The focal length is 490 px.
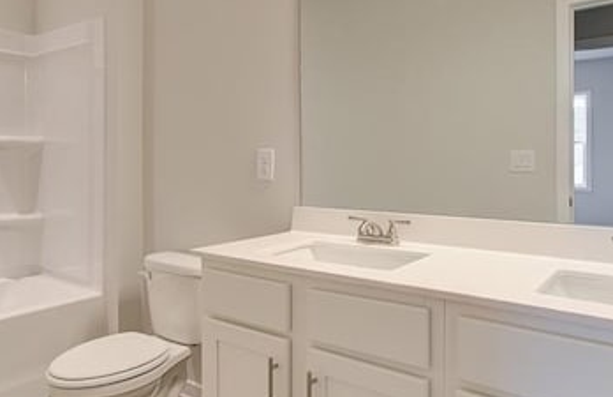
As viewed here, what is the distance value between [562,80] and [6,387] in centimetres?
249

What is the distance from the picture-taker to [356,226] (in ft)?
6.01

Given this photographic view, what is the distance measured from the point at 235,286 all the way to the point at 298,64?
944 millimetres

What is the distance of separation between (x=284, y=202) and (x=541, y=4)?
113 cm

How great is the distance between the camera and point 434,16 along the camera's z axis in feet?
5.49

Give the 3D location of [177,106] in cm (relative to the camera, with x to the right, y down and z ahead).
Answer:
(-65, -46, 236)

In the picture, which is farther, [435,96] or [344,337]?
[435,96]

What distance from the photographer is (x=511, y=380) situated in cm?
106

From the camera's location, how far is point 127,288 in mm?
2481

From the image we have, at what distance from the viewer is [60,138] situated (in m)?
2.68

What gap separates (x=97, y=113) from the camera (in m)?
2.45

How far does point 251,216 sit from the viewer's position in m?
2.12

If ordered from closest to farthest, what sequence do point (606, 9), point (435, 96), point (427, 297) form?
point (427, 297)
point (606, 9)
point (435, 96)

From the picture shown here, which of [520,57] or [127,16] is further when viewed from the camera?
[127,16]

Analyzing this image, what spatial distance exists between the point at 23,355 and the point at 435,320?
195 cm

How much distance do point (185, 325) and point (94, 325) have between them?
67cm

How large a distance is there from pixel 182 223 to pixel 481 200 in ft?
4.61

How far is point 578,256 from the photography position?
1435 mm

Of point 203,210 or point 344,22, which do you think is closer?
point 344,22

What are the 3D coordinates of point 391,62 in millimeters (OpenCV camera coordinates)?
(304, -497, 1769)

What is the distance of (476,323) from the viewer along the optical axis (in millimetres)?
1094

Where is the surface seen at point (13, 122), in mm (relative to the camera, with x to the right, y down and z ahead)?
(-1772, -457, 2756)

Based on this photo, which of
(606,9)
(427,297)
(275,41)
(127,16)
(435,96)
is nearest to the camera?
(427,297)
